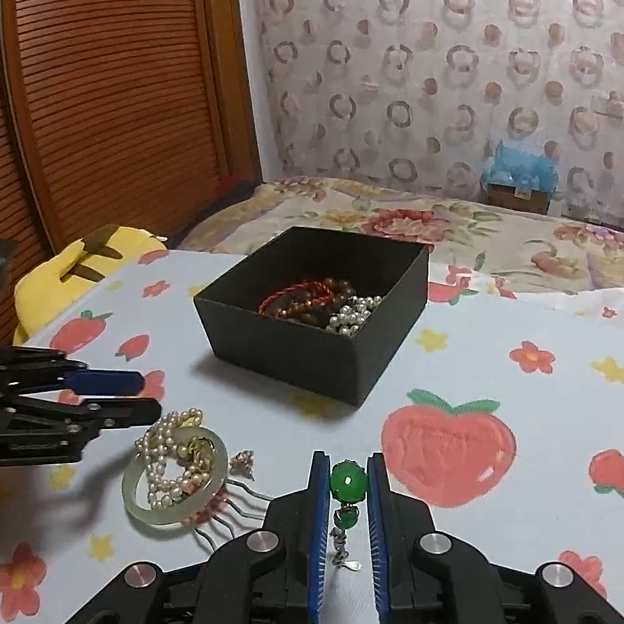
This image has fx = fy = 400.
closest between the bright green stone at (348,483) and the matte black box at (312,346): bright green stone
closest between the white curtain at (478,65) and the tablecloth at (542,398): tablecloth
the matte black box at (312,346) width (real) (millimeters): 145
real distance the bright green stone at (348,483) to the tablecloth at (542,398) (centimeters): 18.1
